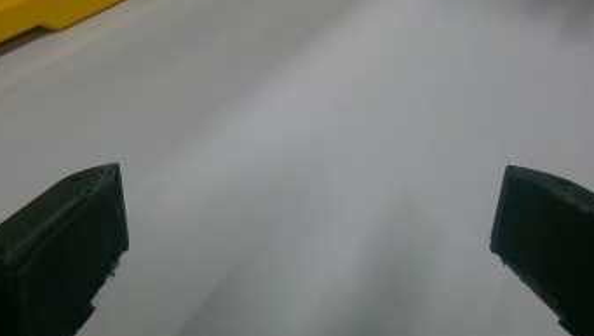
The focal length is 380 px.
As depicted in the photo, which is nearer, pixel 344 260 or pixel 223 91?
pixel 344 260

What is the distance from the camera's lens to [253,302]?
0.423 ft

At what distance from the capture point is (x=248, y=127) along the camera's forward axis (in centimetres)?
17.5

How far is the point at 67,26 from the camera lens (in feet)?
0.673

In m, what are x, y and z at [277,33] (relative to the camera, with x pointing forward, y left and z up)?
(0.222, 0.012, 0.080)

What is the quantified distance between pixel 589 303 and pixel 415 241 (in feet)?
0.253

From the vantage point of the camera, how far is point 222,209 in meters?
0.148

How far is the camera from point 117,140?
16.3 cm

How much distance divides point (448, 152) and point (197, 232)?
0.388 ft

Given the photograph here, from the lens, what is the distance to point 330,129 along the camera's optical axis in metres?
0.180

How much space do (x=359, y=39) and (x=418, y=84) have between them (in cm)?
4.7

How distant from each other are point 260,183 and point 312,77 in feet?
0.244

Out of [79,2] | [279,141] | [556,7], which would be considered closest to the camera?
[279,141]

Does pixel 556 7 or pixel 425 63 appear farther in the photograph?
pixel 556 7

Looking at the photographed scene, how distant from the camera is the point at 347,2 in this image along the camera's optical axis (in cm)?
25.2

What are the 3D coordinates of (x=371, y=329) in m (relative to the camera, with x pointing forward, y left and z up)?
(0.128, -0.025, -0.053)

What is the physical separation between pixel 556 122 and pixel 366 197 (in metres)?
0.118

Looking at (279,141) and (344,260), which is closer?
(344,260)

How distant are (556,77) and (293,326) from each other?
0.208 meters

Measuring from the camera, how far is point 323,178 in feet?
0.534

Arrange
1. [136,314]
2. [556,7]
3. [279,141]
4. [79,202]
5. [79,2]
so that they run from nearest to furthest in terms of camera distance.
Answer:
[79,202], [136,314], [279,141], [79,2], [556,7]

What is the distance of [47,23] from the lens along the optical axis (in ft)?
0.633

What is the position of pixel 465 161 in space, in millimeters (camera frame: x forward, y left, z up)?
(178, -77, 3)
